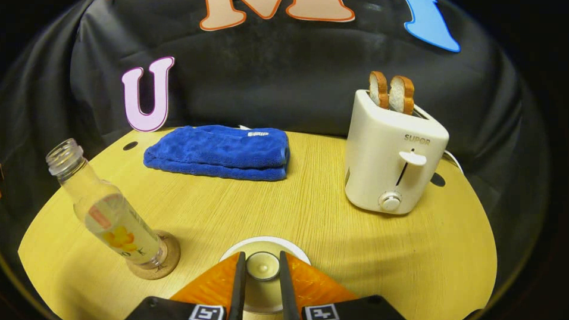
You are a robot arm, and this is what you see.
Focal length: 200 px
> depth from camera for the white toaster at column 393, row 156
In metres, please.
0.209
> Is the camera more than 0.26 m away from the folded blue towel at column 218, row 152?
yes
> The surface at column 256, row 254 vs the surface at column 379, row 174: is the first one farther from the camera?
no
> Can you tell if the teacup lid at column 262, row 266 is closer to the camera than the surface at column 143, row 176?
yes
> Which lies at a shorter distance from the camera: the surface at column 216, row 152 or the bottle at column 105, row 210?
bottle at column 105, row 210
> how far between the folded blue towel at column 218, row 152 and the teacup lid at column 262, row 266
In metres, please.
0.292
> distance from camera to the surface at column 178, row 142? In metres, please.
0.400
> How far away from the viewer does the surface at column 397, row 55 sit? In metres, please.
0.318
